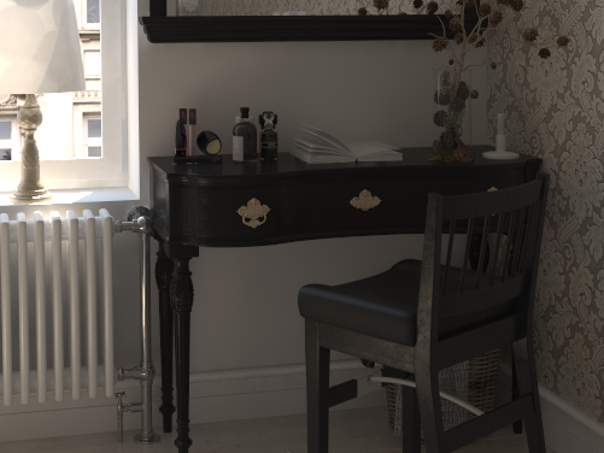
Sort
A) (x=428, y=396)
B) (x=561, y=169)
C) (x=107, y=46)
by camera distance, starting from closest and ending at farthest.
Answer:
(x=428, y=396) → (x=561, y=169) → (x=107, y=46)

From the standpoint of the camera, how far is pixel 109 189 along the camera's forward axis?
3.35 m

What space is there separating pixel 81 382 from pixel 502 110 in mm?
1514

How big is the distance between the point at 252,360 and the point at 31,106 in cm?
104

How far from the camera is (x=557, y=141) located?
3053 mm

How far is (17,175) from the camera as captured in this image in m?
3.29

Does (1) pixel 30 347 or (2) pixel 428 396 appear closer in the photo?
(2) pixel 428 396

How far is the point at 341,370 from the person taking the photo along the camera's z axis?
3457 millimetres

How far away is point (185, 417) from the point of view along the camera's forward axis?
300 centimetres

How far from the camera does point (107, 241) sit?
3005 mm

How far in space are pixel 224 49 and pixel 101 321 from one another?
878 mm

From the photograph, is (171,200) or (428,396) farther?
(171,200)

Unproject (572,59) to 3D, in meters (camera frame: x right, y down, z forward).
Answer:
(0.74, -0.46, 2.94)

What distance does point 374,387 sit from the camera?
283 centimetres

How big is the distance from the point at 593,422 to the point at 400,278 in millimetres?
677

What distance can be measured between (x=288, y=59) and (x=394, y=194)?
0.56 metres

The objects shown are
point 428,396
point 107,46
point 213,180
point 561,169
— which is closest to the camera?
point 428,396

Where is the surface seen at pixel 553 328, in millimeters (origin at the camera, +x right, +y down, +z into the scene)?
(715, 282, 3168)

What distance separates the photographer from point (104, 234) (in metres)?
3.00

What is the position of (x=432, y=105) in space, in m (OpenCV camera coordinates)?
(0.38, -0.36, 3.16)

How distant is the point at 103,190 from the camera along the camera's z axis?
333 cm

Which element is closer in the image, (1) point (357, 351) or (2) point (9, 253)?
(1) point (357, 351)

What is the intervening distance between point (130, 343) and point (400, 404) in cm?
81
